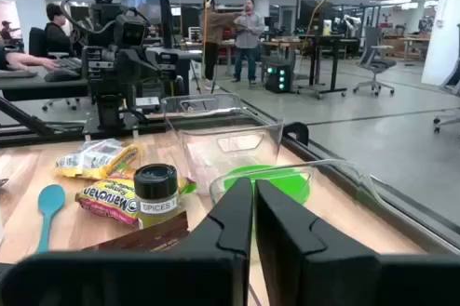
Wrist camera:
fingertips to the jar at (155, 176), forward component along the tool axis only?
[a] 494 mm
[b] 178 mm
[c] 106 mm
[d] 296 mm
[b] 178 mm
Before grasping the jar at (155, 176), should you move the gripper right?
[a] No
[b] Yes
[a] No
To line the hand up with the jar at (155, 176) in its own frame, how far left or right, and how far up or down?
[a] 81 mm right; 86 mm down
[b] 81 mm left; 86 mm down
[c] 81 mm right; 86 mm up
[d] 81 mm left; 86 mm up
[b] 81 mm left; 86 mm down
